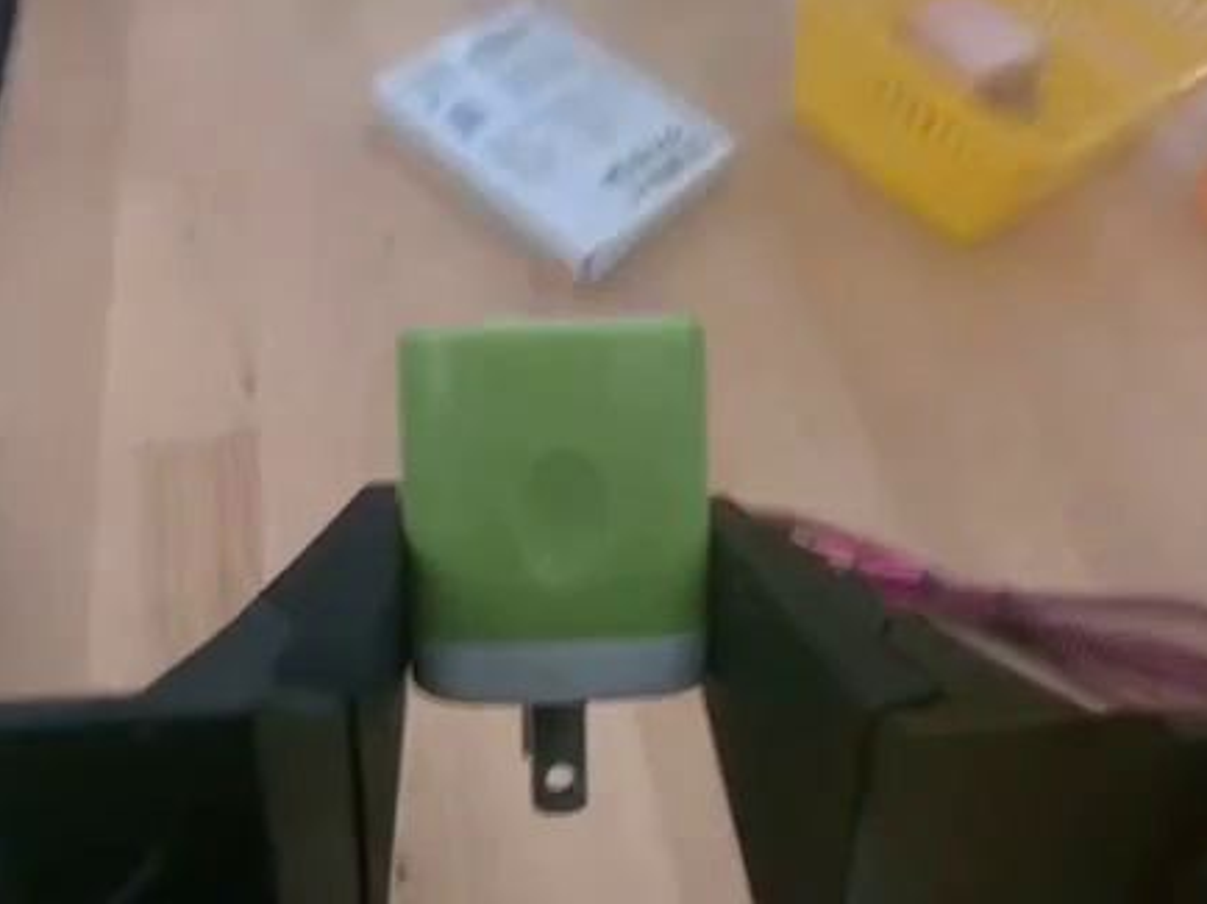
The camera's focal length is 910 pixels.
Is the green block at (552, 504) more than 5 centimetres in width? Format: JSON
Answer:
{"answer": false}
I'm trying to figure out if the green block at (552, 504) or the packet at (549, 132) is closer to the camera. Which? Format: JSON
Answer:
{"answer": "green block"}
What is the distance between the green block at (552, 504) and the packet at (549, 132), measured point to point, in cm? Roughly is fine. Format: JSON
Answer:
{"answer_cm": 27}
